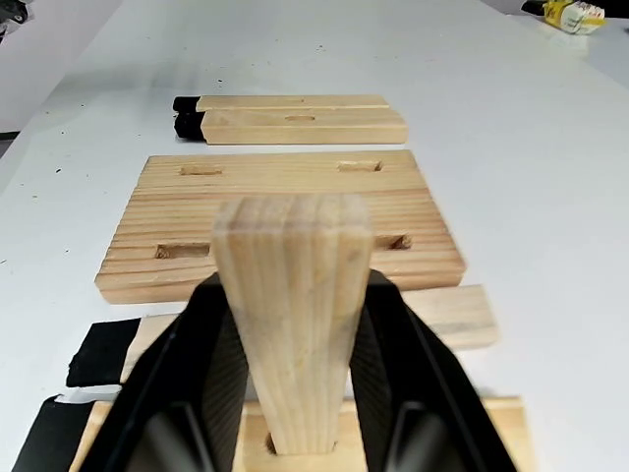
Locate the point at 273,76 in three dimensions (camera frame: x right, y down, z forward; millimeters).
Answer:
(-42, -236, 400)

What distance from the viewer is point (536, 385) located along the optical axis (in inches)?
6.43

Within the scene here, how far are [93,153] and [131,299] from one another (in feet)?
0.614

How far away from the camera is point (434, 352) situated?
61mm

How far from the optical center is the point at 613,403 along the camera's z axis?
6.18 inches

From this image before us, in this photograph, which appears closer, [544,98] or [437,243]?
[437,243]

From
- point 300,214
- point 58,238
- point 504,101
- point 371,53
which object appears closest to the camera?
point 300,214

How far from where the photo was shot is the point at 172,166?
251 millimetres

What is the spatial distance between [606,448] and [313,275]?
19.2cm

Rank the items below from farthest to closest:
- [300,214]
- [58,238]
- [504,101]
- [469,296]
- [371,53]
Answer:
1. [371,53]
2. [504,101]
3. [58,238]
4. [469,296]
5. [300,214]

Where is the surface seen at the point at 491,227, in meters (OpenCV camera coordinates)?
(0.148, -0.020, 0.237)

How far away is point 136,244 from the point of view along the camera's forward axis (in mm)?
200

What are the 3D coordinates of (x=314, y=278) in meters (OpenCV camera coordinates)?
(0.002, 0.006, 0.065)

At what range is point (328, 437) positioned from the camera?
0.113m

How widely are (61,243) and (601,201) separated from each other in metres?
0.439

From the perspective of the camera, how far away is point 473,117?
1.110ft

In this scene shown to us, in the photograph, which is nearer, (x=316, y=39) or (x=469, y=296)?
(x=469, y=296)

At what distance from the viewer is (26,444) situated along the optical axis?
0.134 metres

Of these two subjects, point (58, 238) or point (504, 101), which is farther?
point (504, 101)

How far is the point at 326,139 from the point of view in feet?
1.007

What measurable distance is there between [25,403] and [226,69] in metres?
0.422

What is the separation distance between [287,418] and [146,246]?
0.151 meters

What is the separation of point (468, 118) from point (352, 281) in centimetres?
35.9
